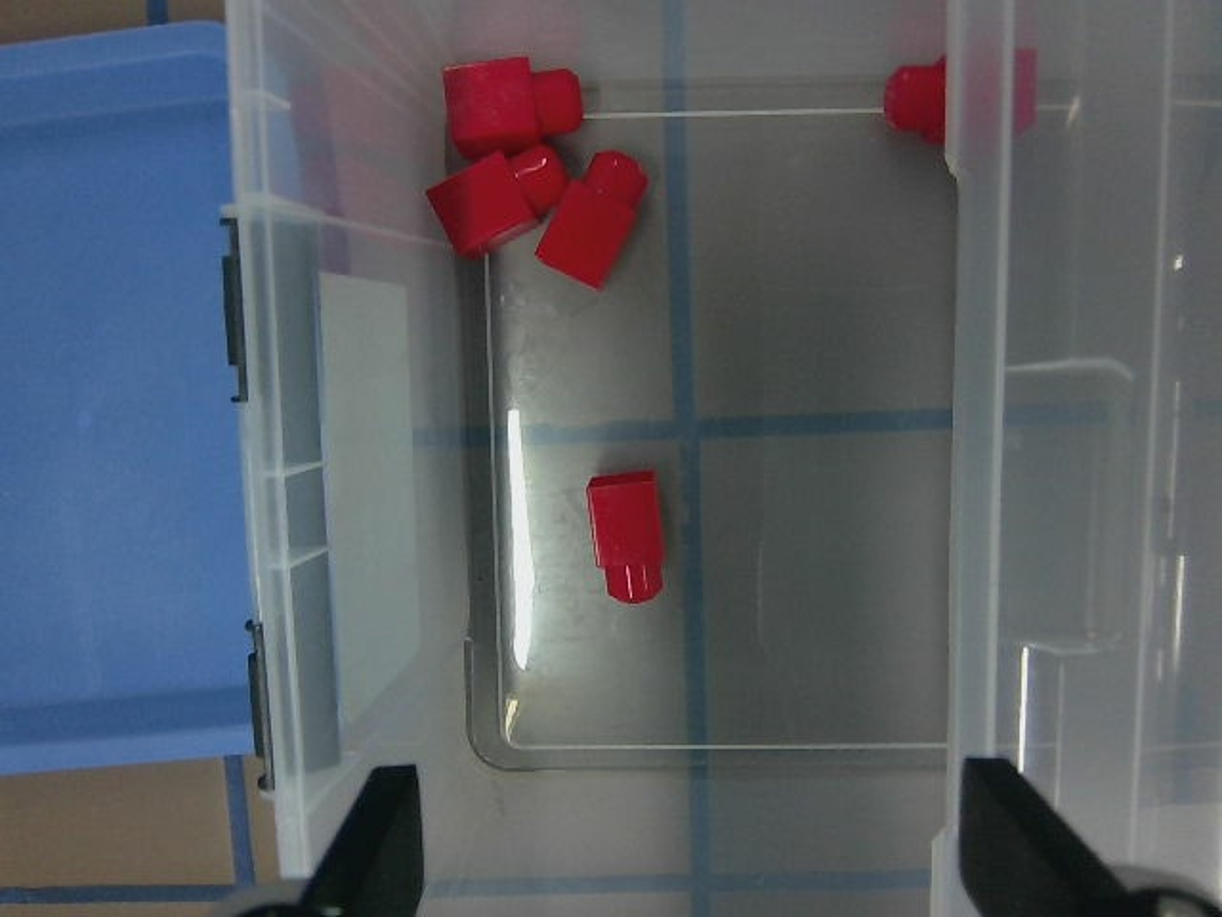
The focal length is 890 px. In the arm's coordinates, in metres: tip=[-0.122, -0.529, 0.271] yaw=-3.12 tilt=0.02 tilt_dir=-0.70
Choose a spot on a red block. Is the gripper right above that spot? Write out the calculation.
Red block: pixel (625, 516)
Going straight down, the gripper lands at: (656, 537)
Gap right in the picture ≈ -0.014 m
Gap up in the picture ≈ 0.010 m
Picture right, in the arm's axes = (cos(yaw), sin(yaw)) = (cos(-3.12), sin(-3.12)) = (-1.000, -0.022)
Picture up, in the arm's axes = (-sin(yaw), cos(yaw)) = (0.022, -1.000)
Move = gap right × picture right + gap up × picture up = -0.014 × (-1.000, -0.022) + 0.010 × (0.022, -1.000) = (0.014, -0.010) m
New position = tip + move = (-0.122, -0.529) + (0.014, -0.010) = (-0.108, -0.539) m
Length of the move = √(0.014² + (-0.010)²) = 0.017 m
Lined up (within 0.02 m)? 0.017 < 0.02, so yes
